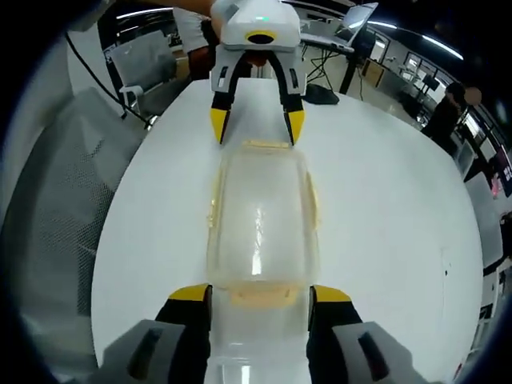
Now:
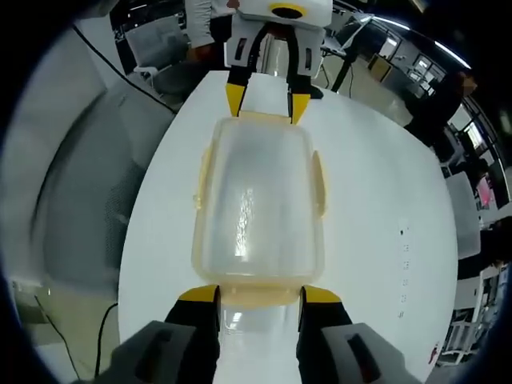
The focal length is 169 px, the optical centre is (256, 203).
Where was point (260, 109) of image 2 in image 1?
[259, 121]
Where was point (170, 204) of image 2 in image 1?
[132, 287]
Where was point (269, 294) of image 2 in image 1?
moved
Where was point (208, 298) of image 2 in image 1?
on the gripper
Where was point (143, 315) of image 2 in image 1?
out of view
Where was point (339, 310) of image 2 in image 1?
on the gripper
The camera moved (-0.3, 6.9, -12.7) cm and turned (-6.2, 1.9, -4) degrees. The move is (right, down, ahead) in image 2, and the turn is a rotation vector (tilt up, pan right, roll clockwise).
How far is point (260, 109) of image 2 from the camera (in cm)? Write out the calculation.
Same point in image 1: (259, 121)
Lens distortion: too large to triangulate
Estimated depth ≈ 37.3 cm
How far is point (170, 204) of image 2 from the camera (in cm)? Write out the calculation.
Same point in image 1: (132, 287)
Lens distortion: too large to triangulate
Estimated depth ≈ 26.7 cm
